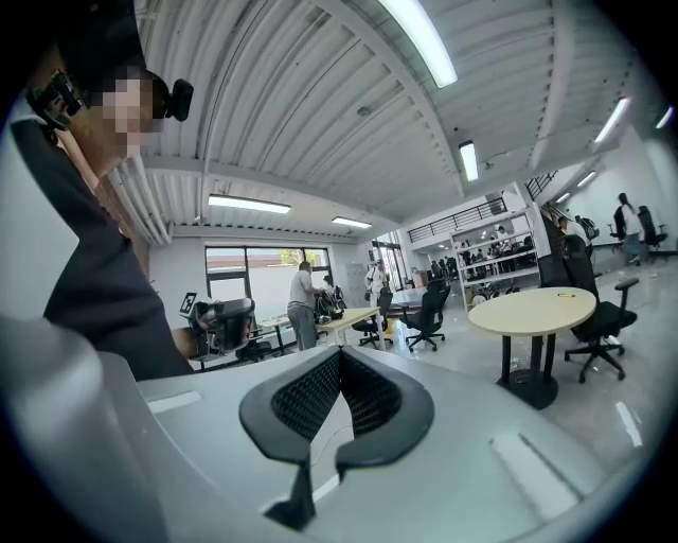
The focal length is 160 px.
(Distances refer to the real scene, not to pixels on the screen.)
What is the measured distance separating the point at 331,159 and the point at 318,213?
165.1cm

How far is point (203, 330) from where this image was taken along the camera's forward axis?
9.56 inches

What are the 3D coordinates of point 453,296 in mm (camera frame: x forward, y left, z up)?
(3783, -3059, -786)

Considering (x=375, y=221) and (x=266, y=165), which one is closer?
(x=266, y=165)

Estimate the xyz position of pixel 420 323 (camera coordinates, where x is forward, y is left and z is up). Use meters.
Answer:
(2.045, -1.107, -0.794)

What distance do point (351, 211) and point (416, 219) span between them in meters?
2.09

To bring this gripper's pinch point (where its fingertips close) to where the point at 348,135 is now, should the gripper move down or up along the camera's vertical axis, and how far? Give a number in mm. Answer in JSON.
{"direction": "up", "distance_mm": 1613}

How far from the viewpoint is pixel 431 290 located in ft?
6.17

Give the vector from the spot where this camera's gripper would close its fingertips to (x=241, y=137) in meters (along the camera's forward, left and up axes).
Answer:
(1.148, 1.060, 1.440)

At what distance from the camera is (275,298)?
152.68 inches

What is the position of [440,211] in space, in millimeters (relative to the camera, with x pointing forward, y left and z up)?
(3881, -2736, 1546)

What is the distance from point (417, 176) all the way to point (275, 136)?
2.53m

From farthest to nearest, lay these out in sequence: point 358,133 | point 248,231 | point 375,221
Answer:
point 375,221
point 248,231
point 358,133

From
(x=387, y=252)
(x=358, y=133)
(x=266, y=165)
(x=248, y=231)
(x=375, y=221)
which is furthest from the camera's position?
(x=387, y=252)

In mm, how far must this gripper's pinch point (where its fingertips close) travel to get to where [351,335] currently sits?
3785

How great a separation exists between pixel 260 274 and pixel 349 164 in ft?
10.32

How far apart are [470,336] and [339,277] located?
379.2cm

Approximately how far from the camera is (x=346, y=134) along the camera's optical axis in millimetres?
1561

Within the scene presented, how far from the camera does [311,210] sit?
10.816ft

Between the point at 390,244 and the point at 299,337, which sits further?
the point at 390,244

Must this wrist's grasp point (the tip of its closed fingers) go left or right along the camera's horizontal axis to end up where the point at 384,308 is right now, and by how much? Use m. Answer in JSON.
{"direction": "right", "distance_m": 0.769}

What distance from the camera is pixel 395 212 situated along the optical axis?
4.23 meters

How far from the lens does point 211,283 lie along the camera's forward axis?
2943 mm

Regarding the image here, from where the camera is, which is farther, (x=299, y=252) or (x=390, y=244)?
(x=390, y=244)

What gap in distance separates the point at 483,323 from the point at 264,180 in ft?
8.89

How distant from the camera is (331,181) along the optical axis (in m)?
2.45

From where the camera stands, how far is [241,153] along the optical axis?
1.46m
